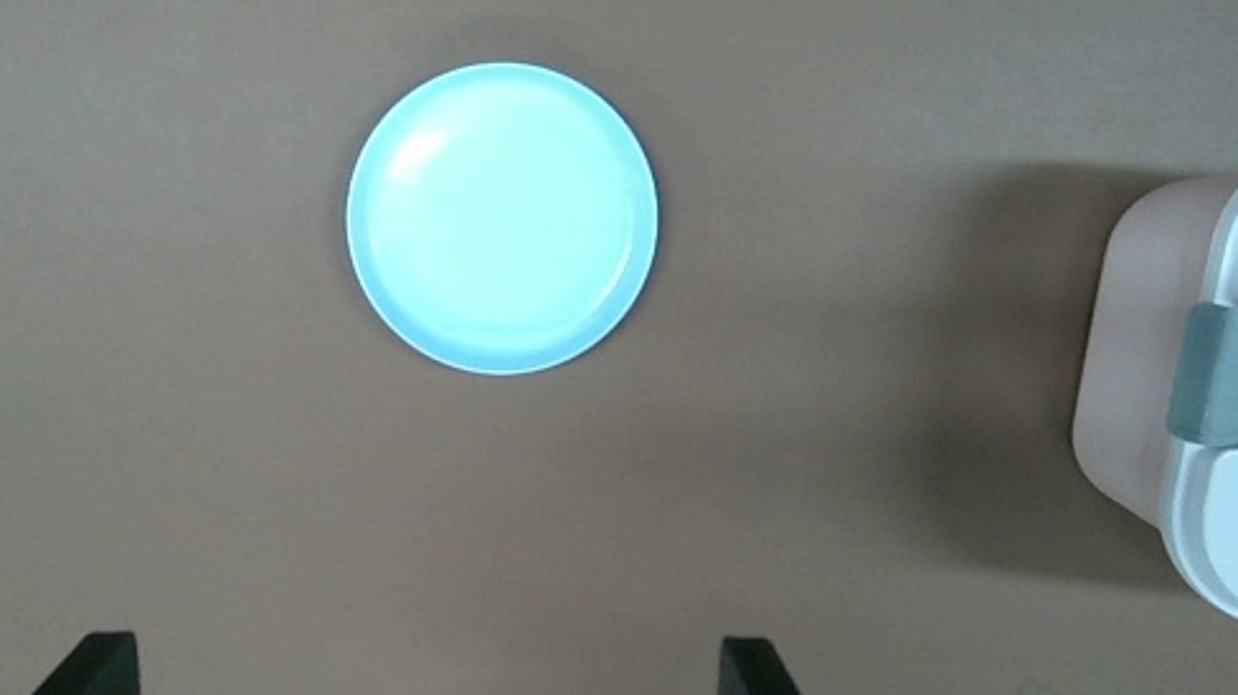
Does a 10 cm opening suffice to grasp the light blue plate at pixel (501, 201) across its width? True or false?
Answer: false
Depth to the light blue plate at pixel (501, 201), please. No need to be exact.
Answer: 60 cm
